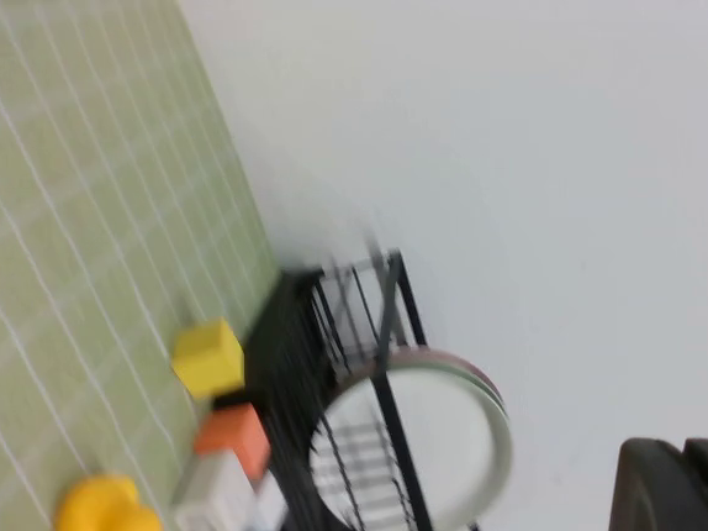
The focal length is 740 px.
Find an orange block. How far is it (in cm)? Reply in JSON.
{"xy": [233, 429], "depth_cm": 50.6}
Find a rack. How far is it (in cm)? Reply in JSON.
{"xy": [334, 321], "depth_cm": 82.8}
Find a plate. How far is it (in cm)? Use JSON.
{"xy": [453, 414], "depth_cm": 69.6}
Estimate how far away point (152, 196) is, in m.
0.53
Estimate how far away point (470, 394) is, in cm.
68.7
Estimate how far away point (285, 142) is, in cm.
77.5
